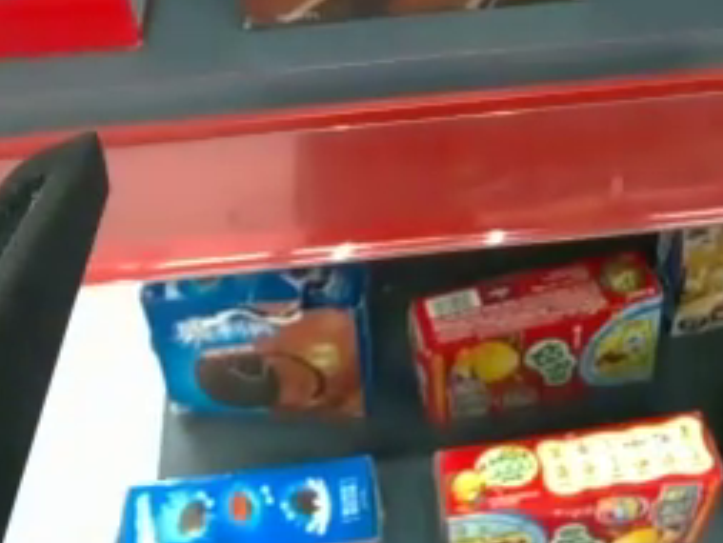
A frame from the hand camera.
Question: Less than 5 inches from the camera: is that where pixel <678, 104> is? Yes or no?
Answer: no

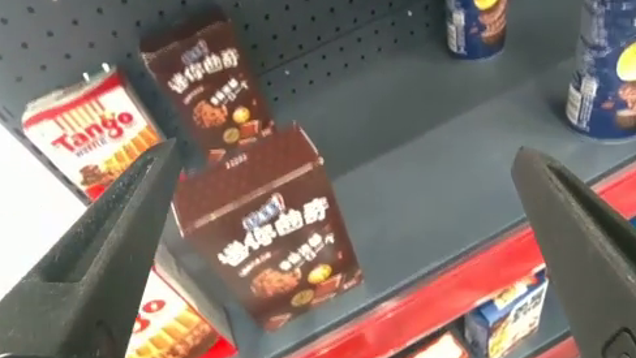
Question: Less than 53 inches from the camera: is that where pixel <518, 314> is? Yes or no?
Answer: yes

